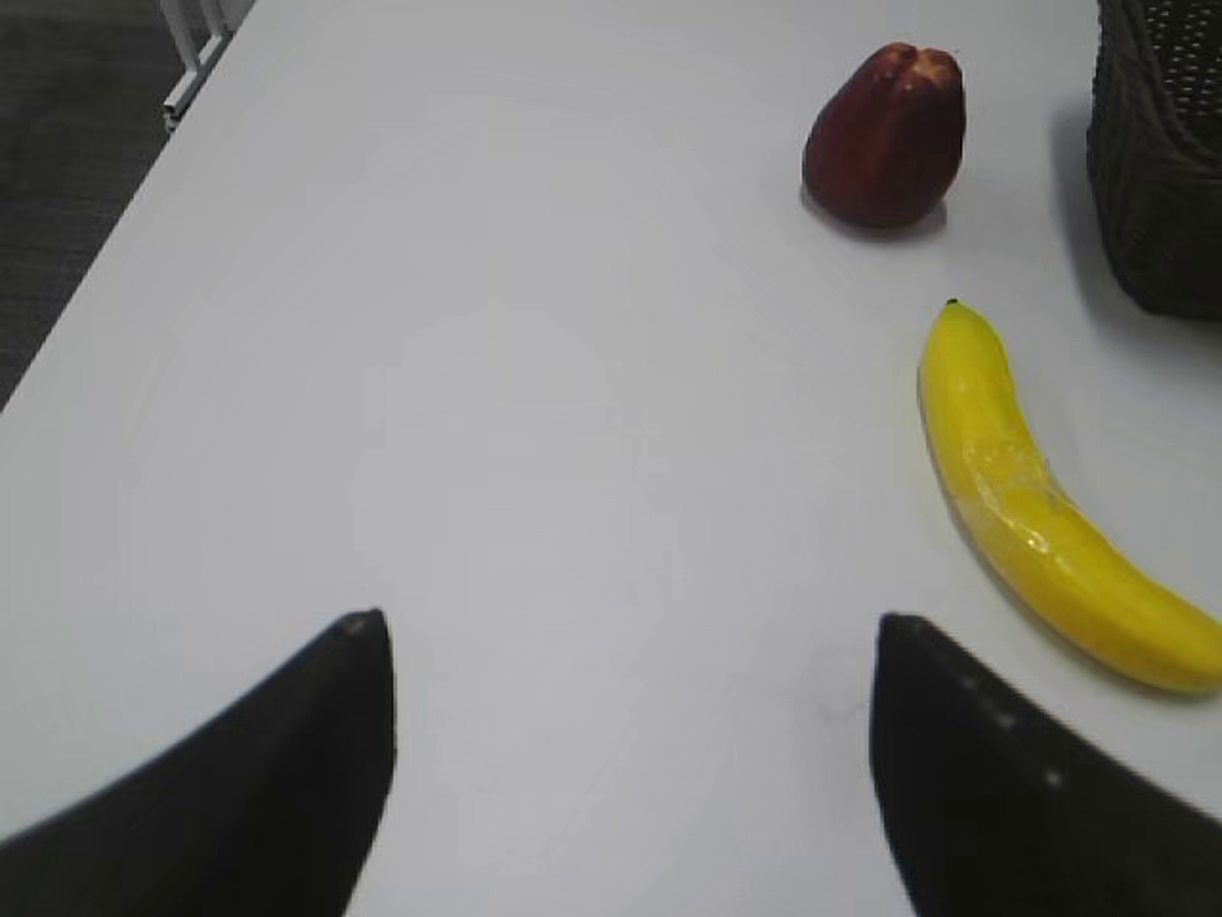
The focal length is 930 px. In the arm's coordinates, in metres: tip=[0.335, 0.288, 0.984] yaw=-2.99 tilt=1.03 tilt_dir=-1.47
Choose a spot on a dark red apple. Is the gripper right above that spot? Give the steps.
Dark red apple: pixel (883, 140)
Spot straight below the gripper: below the image
Error right in the image ≈ 0.134 m
Error up in the image ≈ 0.341 m
Image right, in the arm's axes = (cos(yaw), sin(yaw)) = (cos(-2.99), sin(-2.99)) = (-0.989, -0.151)
Image up, in the arm's axes = (-sin(yaw), cos(yaw)) = (0.151, -0.989)
Move = error right · image right + error up · image up = 0.134 · (-0.989, -0.151) + 0.341 · (0.151, -0.989) = (-0.081, -0.357) m
New position = tip + move = (0.335, 0.288) + (-0.081, -0.357) = (0.254, -0.069) m
Distance to move = √((-0.081)² + (-0.357)²) = 0.366 m
Lined up (within 0.02 m)? 0.366 ≥ 0.02, so no
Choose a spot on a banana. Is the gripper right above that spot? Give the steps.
Banana: pixel (1051, 526)
Spot straight below the gripper: below the image
Error right in the image ≈ 0.183 m
Error up in the image ≈ 0.154 m
Image right, in the arm's axes = (cos(yaw), sin(yaw)) = (cos(-2.99), sin(-2.99)) = (-0.989, -0.151)
Image up, in the arm's axes = (-sin(yaw), cos(yaw)) = (0.151, -0.989)
Move = error right · image right + error up · image up = 0.183 · (-0.989, -0.151) + 0.154 · (0.151, -0.989) = (-0.158, -0.180) m
New position = tip + move = (0.335, 0.288) + (-0.158, -0.180) = (0.177, 0.108) m
Distance to move = √((-0.158)² + (-0.180)²) = 0.240 m
Lined up (within 0.02 m)? 0.240 ≥ 0.02, so no
